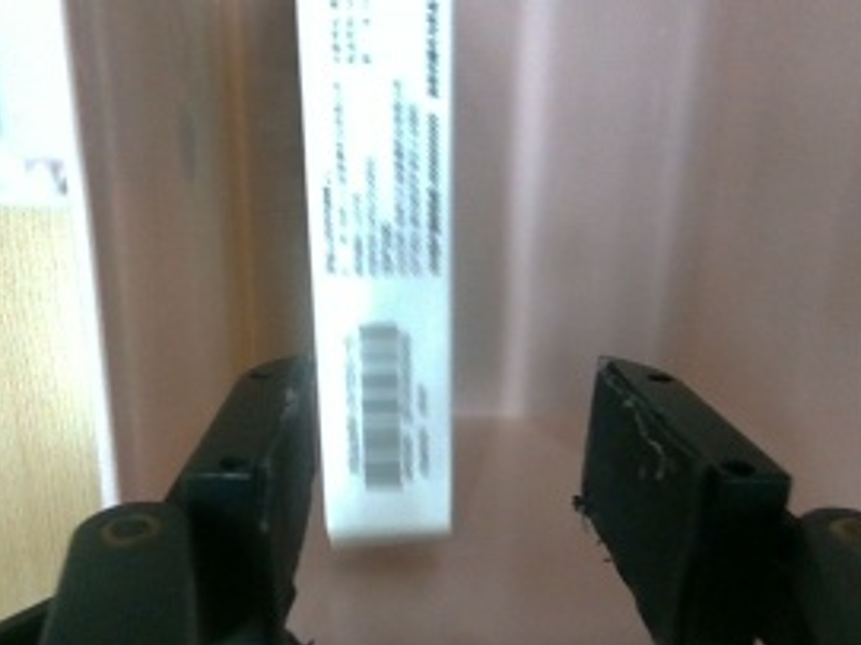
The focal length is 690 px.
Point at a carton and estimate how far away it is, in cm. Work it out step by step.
Location: (386, 271)
Edge pixels: (312, 273), (449, 273)
Span in pixels = 449 − 312 = 137 px
Physical span ≈ 2.8 cm
Distance from the camera = focal length × physical span / span in pixels = 690 × 2.8 / 137 = 14.1 cm
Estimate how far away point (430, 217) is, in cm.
13.7
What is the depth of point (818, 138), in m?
0.224
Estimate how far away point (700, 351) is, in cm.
24.6
